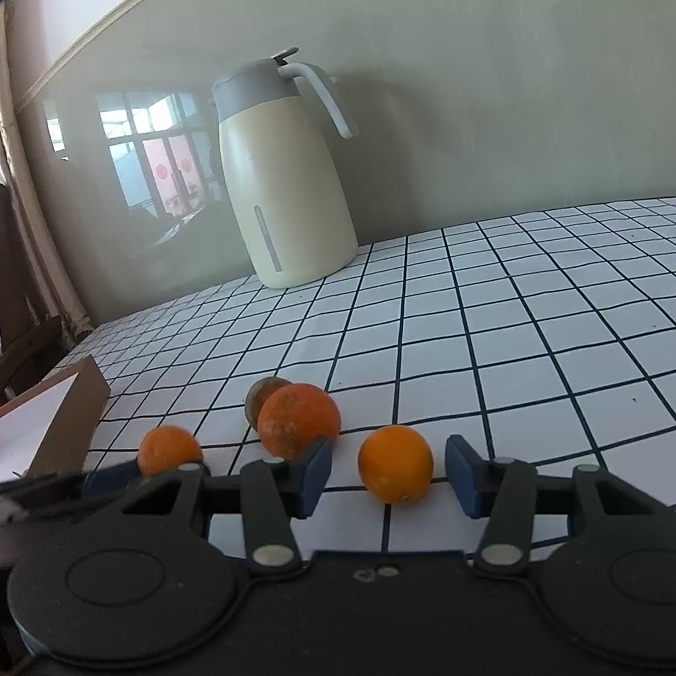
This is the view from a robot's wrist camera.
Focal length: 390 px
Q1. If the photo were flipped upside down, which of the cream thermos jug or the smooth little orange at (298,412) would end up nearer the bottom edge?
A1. the cream thermos jug

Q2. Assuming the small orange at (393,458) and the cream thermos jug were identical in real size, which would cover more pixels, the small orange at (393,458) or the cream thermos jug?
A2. the small orange

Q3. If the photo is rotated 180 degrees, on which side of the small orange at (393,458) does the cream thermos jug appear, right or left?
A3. right

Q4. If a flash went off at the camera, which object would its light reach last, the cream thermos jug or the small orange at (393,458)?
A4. the cream thermos jug

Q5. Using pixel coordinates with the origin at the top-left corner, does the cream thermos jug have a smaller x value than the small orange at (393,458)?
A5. yes

